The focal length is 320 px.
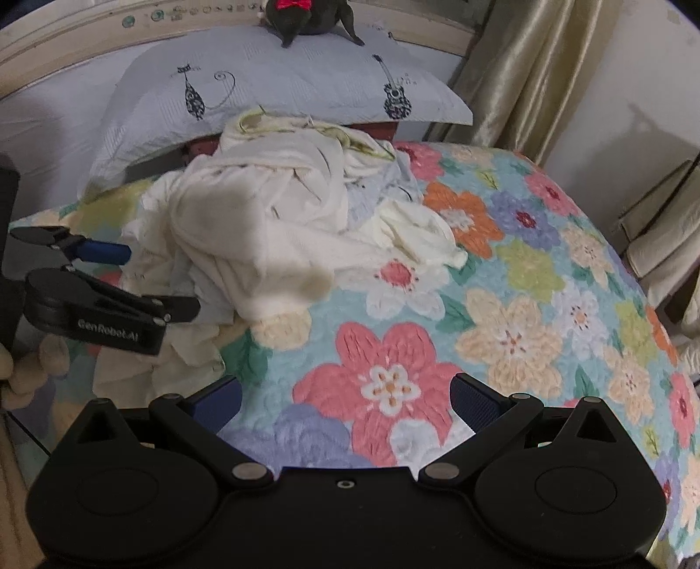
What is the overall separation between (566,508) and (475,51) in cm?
115.8

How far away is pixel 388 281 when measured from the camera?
421mm

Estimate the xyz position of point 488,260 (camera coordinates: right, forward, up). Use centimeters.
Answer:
(23.0, 47.5, 6.6)

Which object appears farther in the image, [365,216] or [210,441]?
[365,216]

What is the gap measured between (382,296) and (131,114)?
50.2 cm

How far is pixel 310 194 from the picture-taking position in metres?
0.330

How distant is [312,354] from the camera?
353mm

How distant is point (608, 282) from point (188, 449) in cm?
72.0

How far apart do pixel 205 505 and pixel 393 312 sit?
367 mm

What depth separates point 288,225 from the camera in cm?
32.2

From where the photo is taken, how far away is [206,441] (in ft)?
0.218

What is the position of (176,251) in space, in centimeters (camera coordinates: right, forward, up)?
(-20.1, 36.0, 6.1)

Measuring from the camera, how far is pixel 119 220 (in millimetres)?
422

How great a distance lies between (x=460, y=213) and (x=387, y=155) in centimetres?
19.5

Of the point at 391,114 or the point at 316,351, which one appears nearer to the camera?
the point at 316,351

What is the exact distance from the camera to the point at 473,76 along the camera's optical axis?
2.569 ft

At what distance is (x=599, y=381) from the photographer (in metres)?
0.384

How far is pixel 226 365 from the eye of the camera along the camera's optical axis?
330 mm

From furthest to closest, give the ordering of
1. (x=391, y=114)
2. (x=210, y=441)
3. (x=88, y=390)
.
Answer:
(x=391, y=114)
(x=88, y=390)
(x=210, y=441)

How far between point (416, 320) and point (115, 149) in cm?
53.7

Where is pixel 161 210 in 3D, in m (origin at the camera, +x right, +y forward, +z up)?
(-0.253, 0.398, 0.129)

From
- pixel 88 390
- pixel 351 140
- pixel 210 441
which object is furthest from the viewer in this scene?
pixel 351 140

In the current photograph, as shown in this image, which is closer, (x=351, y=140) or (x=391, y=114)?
(x=351, y=140)
